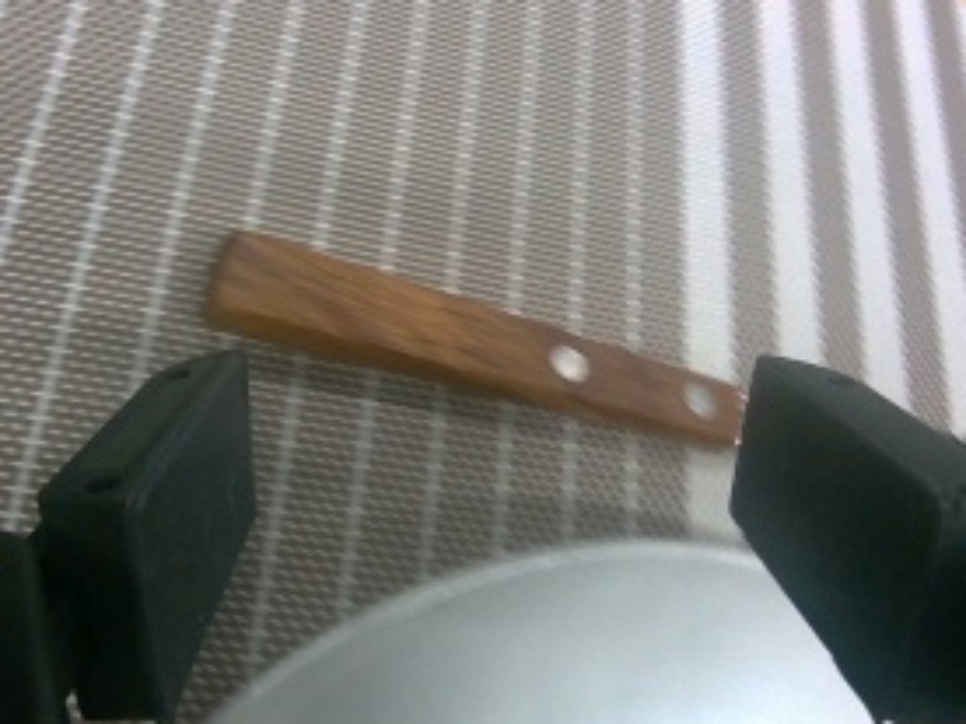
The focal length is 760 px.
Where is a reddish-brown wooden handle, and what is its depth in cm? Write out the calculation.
Position in the image: (306, 302)
Edges: (467, 387), (489, 306)
Size in pixels = √((489 − 467)² + (387 − 306)²) = 84 px
Actual size ≈ 1.4 cm
Depth = focal length × actual size ÷ size in pixels = 760 × 1.4 ÷ 84 = 12.7 cm
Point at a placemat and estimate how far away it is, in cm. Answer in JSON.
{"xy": [729, 162], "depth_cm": 17.3}
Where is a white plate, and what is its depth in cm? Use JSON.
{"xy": [610, 669], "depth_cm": 11.7}
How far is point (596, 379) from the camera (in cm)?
13.6
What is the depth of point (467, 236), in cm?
14.9
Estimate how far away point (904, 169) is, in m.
0.189
